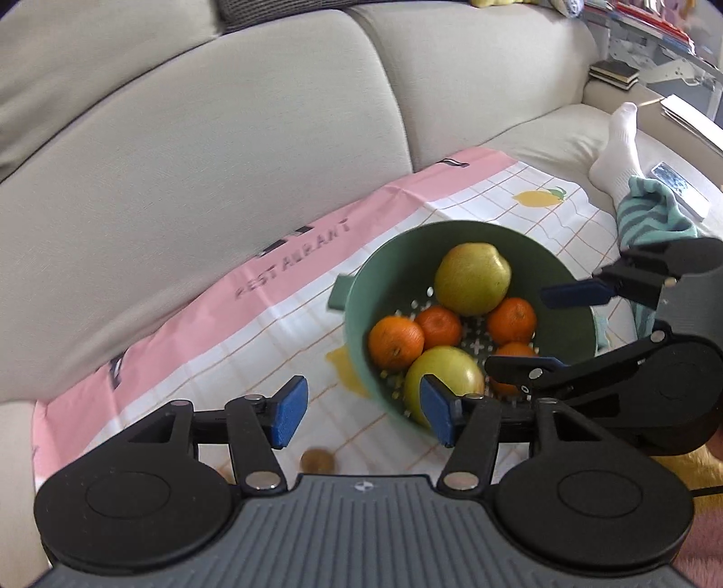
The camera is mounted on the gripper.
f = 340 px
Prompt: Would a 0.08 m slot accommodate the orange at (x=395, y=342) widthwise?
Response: yep

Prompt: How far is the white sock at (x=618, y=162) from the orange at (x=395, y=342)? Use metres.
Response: 0.504 m

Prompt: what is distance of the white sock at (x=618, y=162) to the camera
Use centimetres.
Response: 40.6 cm

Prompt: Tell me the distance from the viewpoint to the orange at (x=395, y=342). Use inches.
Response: 10.1 in

